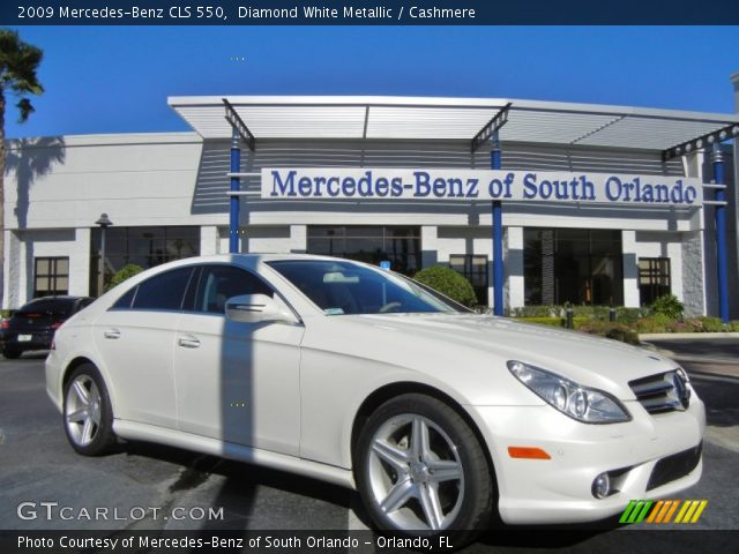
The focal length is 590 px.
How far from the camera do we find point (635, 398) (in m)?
2.82

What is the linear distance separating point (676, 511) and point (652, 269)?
906 inches

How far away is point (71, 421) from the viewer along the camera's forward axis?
15.8 feet

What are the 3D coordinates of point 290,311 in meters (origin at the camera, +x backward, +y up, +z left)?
(-3.62, -0.21, 0.49)

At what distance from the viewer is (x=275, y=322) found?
3.60 m

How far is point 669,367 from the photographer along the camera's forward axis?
3.21 metres

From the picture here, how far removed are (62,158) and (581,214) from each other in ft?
67.0

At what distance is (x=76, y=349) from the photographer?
480cm

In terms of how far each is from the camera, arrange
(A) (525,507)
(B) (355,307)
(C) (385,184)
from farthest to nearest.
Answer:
(C) (385,184) > (B) (355,307) > (A) (525,507)

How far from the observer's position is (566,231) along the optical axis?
23297 millimetres

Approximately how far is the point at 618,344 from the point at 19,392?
26.6 feet

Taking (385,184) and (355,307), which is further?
(385,184)

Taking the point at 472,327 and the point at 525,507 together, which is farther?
the point at 472,327

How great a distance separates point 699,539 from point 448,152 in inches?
794

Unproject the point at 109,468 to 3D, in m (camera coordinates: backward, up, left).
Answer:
(-4.40, -1.44, 1.96)

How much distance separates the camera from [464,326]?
3.50 metres

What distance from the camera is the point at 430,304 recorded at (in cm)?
430

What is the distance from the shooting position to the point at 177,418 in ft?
13.0

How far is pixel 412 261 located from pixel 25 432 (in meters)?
17.6

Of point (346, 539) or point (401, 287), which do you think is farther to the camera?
point (401, 287)

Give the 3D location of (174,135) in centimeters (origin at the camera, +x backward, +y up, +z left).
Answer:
(-2219, 536, 737)

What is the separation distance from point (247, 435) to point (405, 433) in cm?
106

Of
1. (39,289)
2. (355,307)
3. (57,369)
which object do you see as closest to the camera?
(355,307)
